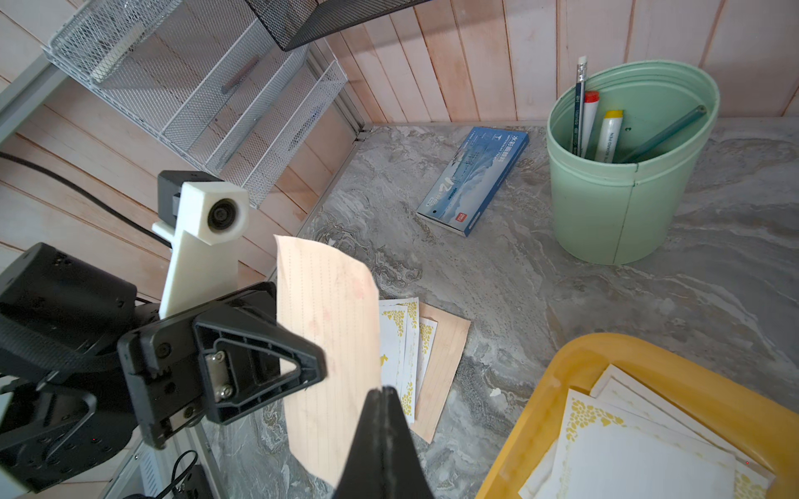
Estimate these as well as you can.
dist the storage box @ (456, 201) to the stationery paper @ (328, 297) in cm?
35.6 centimetres
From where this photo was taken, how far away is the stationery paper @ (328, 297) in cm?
14.1 centimetres
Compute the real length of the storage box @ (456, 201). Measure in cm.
19.1 centimetres
